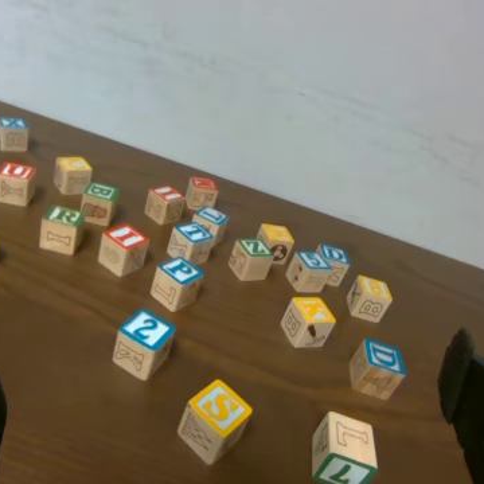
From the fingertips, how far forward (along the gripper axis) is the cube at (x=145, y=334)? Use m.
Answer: 0.165 metres
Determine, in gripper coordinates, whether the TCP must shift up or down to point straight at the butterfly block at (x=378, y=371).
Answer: down
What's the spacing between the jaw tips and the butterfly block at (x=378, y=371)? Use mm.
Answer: 276 millimetres
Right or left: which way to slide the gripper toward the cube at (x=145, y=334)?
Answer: left
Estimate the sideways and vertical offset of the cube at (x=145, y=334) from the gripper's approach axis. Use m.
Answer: left: 0.047 metres, down: 0.105 metres
